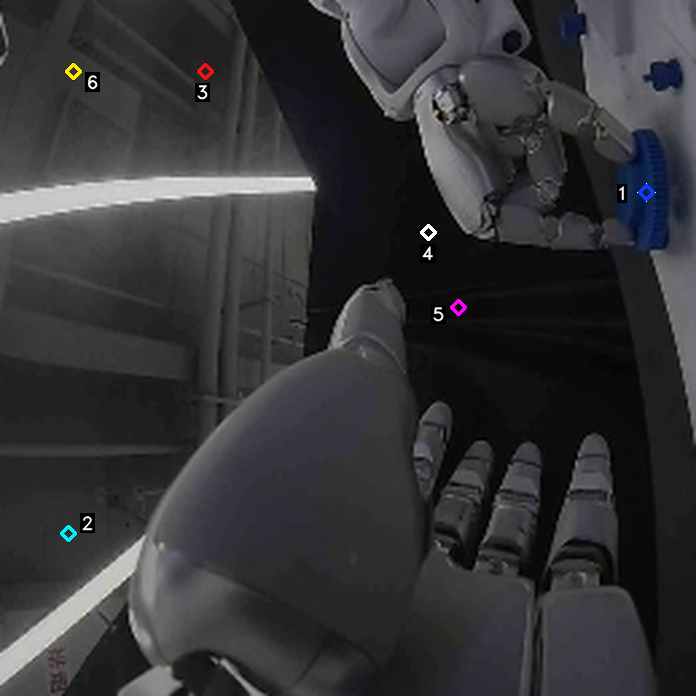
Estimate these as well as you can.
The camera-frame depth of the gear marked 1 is 0.18m.
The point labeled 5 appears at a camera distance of 1.13m.
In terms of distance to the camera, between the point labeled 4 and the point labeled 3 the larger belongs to the point labeled 3.
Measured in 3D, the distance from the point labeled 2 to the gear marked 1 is 2.85m.
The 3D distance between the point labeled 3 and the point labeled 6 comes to 1.09m.
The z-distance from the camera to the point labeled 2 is 1.89m.
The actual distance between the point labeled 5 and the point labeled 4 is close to 0.28m.
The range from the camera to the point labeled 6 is 1.72m.
